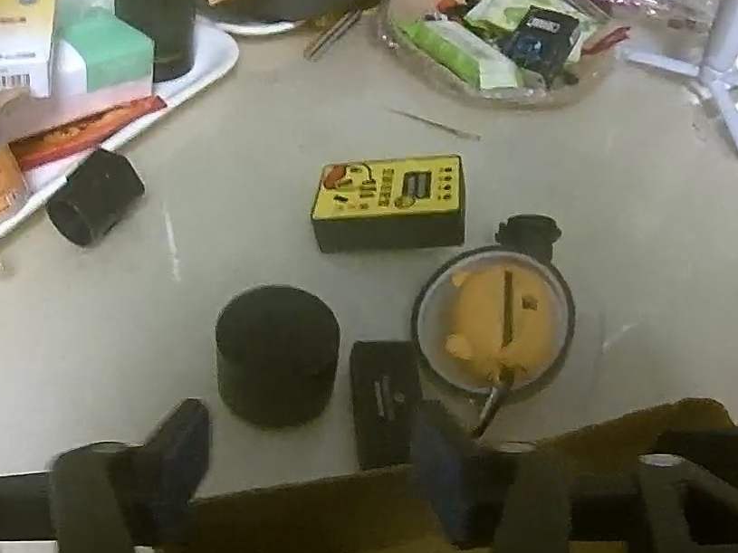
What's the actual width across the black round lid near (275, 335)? The black round lid near (275, 335) is approximately 5.4 cm in width.
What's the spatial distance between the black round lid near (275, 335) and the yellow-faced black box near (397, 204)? Measured point to point, the black round lid near (275, 335) and the yellow-faced black box near (397, 204) are 11.8 cm apart.
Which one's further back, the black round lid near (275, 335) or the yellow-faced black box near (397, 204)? As for the black round lid near (275, 335) and the yellow-faced black box near (397, 204), the farther away is the yellow-faced black box.
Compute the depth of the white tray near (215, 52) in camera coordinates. Measured from the camera, the white tray near (215, 52) is 53.5 cm away.
